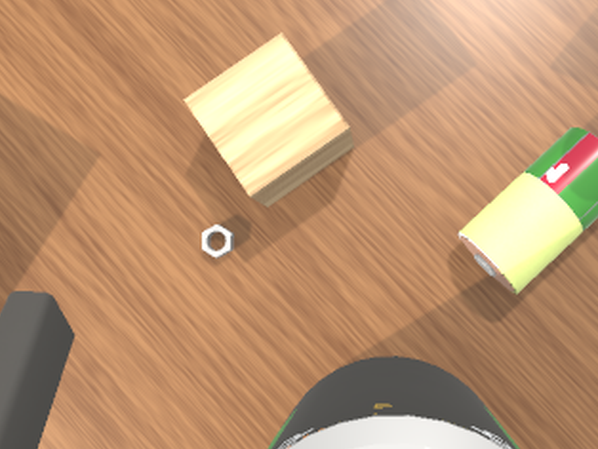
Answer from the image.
Query: Could you estimate how far the spot at pixel column 421, row 147 is from the camera?
1: 50.5 cm
2: 24.7 cm
Result: 2
Query: From where this photo was taken, how far away is the spot at pixel column 254, row 253?
1: 51.4 cm
2: 25.1 cm
Result: 2
Query: How much distance lies between the spot at pixel column 254, row 97 and the nut at column 208, row 236, point to point?
1: 5.5 cm
2: 7.9 cm
3: 11.4 cm
Result: 1
